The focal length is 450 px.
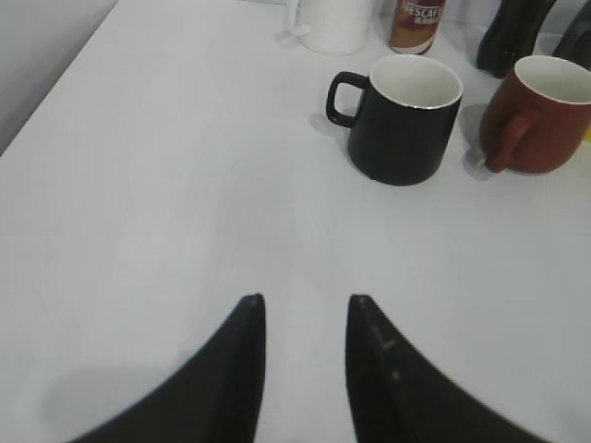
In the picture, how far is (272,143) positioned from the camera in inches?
17.45

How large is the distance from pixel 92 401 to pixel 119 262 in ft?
0.326

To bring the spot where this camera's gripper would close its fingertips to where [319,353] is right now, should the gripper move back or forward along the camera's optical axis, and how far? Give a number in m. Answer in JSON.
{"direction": "forward", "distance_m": 0.179}

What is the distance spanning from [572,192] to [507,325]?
0.177 metres

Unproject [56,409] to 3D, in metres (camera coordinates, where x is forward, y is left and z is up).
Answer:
(0.265, 0.138, -0.118)

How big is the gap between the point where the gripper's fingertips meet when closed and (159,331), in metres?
0.210

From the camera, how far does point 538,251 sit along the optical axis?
1.228 feet

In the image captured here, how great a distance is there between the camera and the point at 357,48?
0.576 meters

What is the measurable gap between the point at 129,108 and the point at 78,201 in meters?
0.131

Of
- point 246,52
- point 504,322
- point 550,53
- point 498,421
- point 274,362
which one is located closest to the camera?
point 498,421

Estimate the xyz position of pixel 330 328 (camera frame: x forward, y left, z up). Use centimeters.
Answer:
(31.2, -2.4, -8.4)

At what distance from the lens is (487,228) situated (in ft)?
1.272

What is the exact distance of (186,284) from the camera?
0.327 metres

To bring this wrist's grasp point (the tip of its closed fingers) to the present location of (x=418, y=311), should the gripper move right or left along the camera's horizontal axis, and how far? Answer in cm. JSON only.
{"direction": "right", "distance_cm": 8.6}

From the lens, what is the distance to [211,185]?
398mm

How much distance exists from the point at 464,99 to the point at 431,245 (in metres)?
0.234

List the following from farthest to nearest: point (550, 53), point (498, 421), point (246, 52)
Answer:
point (550, 53) > point (246, 52) > point (498, 421)

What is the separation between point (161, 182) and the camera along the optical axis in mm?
396

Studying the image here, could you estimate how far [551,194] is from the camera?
16.66 inches

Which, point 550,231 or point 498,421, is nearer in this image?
point 498,421

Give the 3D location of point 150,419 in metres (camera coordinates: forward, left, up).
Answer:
(0.066, 0.021, -0.031)

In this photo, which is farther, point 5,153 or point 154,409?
point 5,153

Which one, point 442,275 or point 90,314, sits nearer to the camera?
point 90,314

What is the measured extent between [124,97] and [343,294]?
313 mm

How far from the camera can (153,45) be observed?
21.67 inches

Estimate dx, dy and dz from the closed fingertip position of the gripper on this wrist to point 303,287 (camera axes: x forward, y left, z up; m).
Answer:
(0.213, -0.003, -0.028)

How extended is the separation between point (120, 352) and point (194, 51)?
1.251 feet
